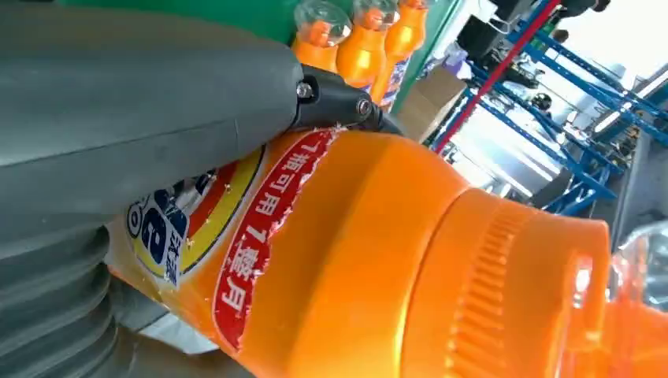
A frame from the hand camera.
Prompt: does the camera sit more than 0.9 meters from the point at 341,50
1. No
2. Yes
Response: 1

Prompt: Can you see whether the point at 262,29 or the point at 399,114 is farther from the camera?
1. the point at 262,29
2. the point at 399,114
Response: 2

